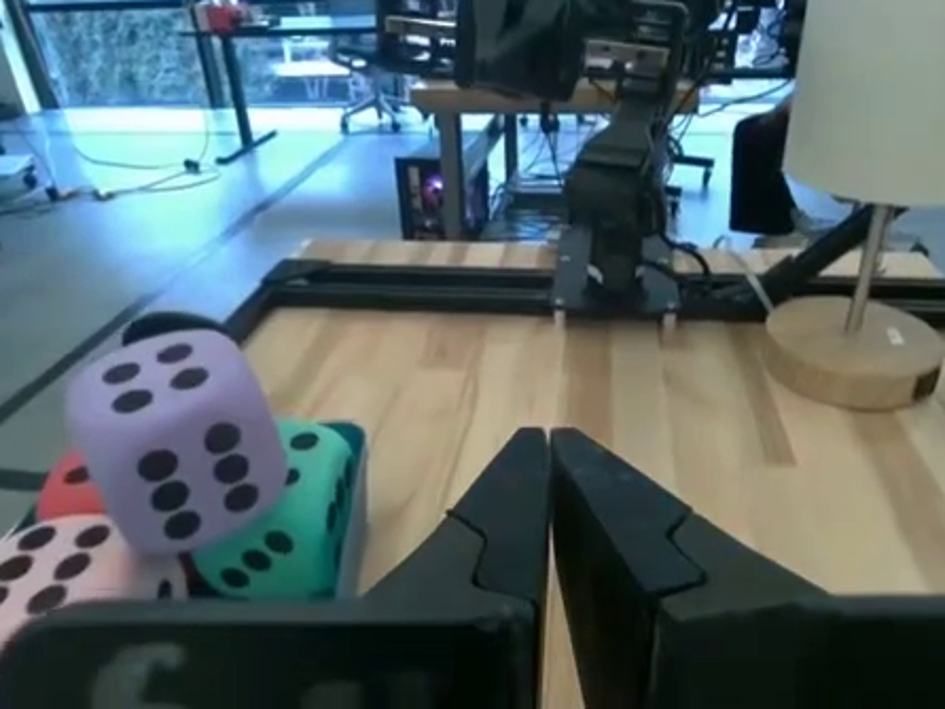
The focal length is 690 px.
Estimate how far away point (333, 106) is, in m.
4.761
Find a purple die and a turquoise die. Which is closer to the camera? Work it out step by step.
Purple die: pixel (174, 434), depth: about 29.9 cm
Turquoise die: pixel (272, 561), depth: about 37.6 cm
Comparison: 29.9 < 37.6
Closer to the camera: purple die
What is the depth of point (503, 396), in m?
0.581
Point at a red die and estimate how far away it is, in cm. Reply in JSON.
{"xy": [70, 496], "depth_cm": 36.9}
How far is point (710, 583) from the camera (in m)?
0.060
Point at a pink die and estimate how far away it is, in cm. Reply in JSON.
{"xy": [66, 561], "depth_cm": 32.7}
